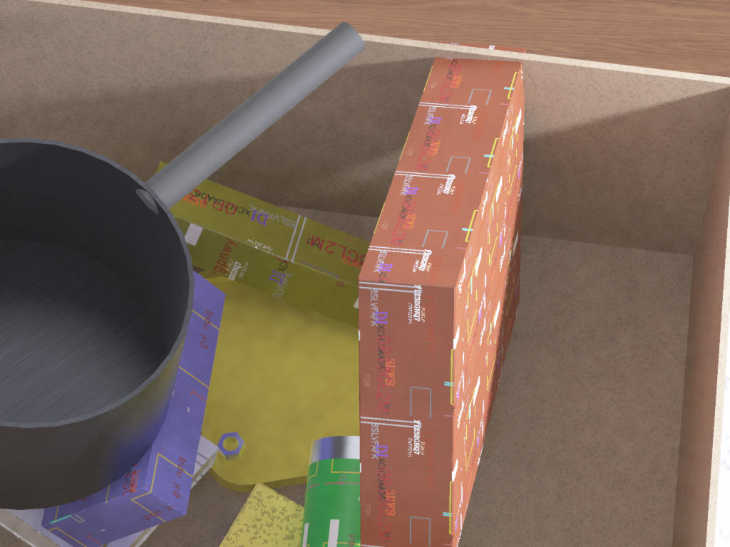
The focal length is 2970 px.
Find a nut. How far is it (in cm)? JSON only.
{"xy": [229, 439], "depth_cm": 198.4}
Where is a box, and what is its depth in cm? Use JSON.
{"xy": [440, 303], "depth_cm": 169.0}
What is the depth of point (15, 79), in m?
2.018
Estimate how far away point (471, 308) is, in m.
1.768
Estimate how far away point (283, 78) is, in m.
1.840
